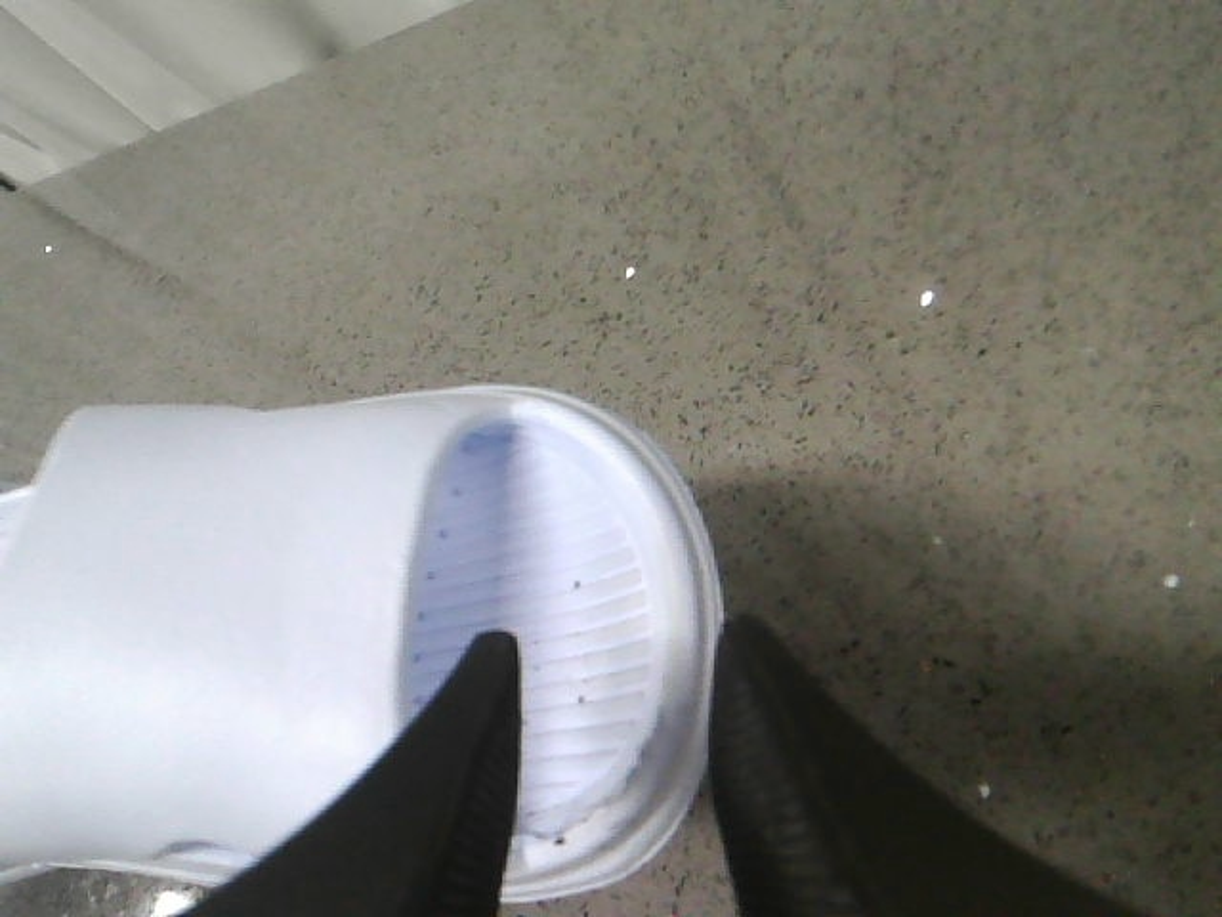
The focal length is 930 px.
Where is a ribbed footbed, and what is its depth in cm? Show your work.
Position in the image: (527, 553)
Endpoints: (531, 426), (531, 833)
Apparent size = 833 - 426 = 407 px
Actual size ≈ 7.3 cm
Depth = focal length * actual size / apparent size = 930 * 7.3 / 407 = 16.7 cm
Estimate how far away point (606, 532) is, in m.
0.18
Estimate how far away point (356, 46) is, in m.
0.63
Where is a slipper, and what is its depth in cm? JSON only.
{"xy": [243, 591], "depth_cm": 16.5}
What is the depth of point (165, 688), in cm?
16.0
